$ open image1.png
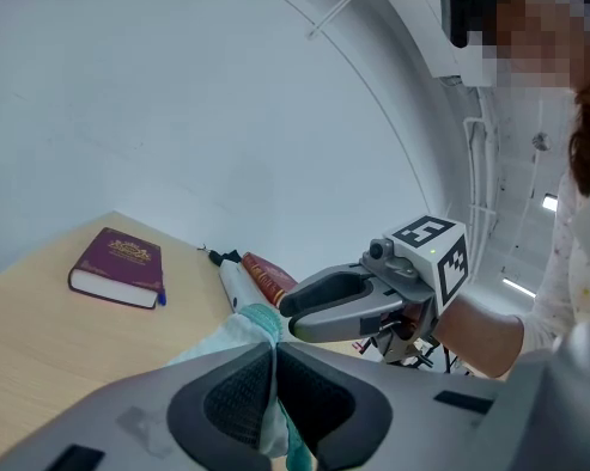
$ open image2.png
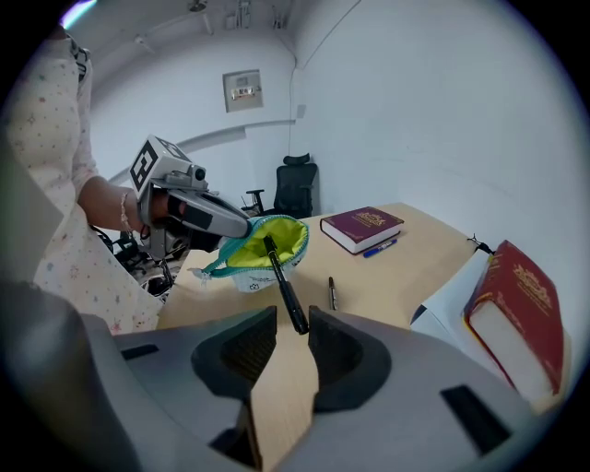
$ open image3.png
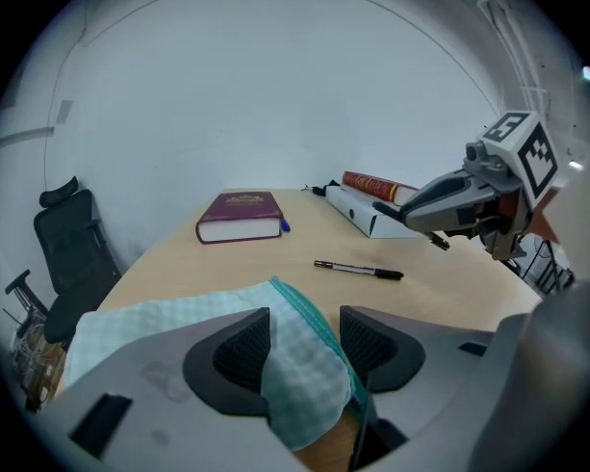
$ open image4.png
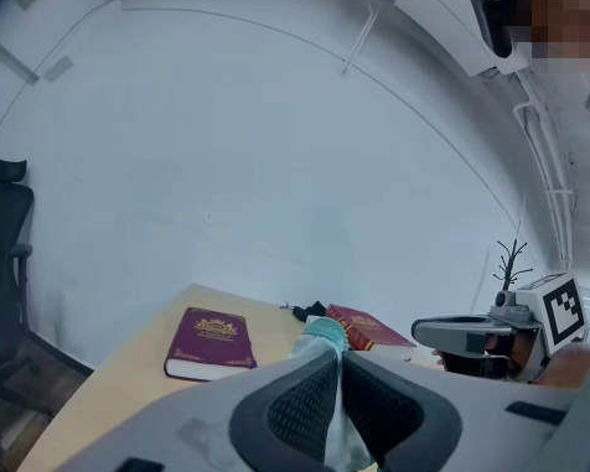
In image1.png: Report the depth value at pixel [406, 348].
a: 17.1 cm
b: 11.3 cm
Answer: a
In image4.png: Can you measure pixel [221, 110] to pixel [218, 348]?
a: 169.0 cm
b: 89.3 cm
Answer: b
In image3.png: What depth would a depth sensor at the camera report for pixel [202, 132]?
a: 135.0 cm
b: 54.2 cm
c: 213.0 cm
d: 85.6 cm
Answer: b
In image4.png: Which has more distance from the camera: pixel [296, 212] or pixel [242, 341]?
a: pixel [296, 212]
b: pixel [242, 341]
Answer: a
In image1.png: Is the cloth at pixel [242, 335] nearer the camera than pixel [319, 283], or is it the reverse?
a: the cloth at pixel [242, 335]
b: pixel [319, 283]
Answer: a
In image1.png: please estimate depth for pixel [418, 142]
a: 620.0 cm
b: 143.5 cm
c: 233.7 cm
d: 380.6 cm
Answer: b
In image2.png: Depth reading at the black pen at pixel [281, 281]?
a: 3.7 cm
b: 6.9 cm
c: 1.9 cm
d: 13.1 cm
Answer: d
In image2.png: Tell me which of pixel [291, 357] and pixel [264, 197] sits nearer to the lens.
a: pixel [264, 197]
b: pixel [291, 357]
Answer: b
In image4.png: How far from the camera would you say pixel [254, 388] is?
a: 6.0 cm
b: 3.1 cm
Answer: a
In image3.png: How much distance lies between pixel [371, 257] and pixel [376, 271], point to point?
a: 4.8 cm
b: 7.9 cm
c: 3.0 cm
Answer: a
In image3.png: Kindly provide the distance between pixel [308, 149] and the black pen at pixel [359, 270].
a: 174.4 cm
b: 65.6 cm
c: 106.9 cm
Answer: b
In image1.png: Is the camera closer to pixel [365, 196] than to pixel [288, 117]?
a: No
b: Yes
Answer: a
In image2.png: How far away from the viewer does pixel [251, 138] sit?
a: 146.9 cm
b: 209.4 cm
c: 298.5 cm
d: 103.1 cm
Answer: a
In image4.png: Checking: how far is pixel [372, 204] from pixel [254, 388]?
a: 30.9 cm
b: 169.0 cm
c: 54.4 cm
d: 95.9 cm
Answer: d
